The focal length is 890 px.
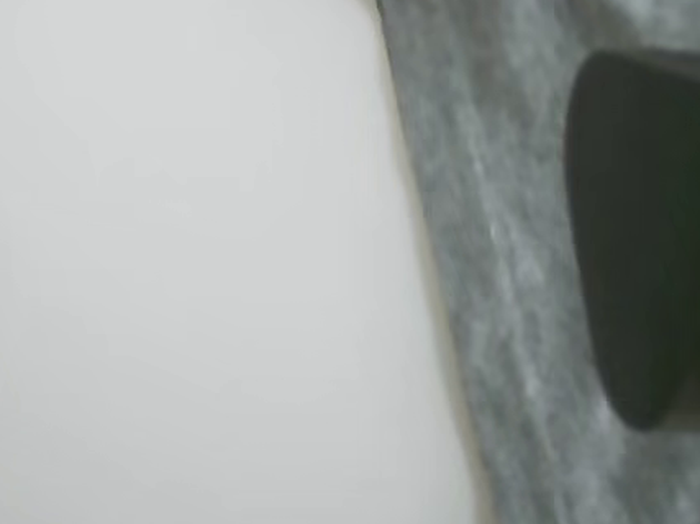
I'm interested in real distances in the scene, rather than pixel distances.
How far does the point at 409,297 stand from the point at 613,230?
182 millimetres

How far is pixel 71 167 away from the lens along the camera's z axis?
30.1cm

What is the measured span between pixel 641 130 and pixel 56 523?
0.28 meters

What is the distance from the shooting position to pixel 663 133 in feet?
0.28

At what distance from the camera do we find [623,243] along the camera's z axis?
93mm

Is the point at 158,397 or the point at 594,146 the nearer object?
the point at 594,146

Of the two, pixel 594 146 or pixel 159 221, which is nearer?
pixel 594 146

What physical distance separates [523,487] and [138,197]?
0.491 ft

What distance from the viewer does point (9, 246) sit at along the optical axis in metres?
0.31

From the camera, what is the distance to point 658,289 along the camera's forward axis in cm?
8.6

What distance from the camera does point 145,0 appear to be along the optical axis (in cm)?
28.9

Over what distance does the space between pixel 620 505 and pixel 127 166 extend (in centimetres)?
18.2

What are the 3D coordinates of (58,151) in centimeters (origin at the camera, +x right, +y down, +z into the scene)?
(-10.3, -3.9, 30.2)

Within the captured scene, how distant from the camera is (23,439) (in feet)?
1.02

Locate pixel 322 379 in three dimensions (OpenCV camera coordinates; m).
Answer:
(-0.010, 0.036, 0.284)

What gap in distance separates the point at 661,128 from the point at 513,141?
0.18m

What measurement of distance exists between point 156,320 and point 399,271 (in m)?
0.08

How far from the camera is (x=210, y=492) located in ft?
0.97

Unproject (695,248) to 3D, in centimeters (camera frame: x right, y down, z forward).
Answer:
(2.9, -0.2, 7.9)

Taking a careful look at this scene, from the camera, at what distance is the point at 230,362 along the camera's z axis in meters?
0.29
